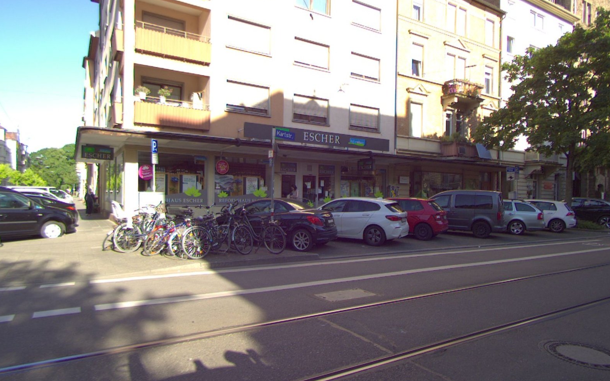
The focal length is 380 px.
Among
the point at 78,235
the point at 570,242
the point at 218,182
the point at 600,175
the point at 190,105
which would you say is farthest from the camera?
the point at 600,175

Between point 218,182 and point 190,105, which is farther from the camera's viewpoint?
point 218,182

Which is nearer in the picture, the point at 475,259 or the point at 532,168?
the point at 475,259

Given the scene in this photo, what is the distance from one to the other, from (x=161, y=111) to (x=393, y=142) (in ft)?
44.7

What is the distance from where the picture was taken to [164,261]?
25.8ft

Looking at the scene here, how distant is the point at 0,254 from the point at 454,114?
26.0m

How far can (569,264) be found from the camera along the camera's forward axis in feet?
27.9

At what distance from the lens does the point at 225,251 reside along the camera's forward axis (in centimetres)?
898

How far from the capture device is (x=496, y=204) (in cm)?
1492

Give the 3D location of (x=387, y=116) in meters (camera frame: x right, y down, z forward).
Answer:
(4.88, -4.26, 22.88)

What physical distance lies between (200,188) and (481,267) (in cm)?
1209

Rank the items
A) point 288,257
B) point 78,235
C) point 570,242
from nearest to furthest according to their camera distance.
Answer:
point 288,257, point 78,235, point 570,242

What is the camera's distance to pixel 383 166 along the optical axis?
23.0m

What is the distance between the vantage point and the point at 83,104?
3310 centimetres

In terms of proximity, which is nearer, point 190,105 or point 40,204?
point 40,204

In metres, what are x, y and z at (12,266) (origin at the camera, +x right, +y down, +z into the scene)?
(-5.73, 1.43, 7.29)

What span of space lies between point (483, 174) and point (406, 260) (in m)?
22.9

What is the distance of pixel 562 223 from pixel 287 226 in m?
14.9

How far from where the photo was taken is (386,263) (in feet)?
28.2

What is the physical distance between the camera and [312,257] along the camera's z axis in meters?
9.11

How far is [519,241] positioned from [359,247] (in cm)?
674

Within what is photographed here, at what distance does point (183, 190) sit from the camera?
53.1 feet

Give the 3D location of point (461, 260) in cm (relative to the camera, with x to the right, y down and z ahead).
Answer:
(373, 161, 917)
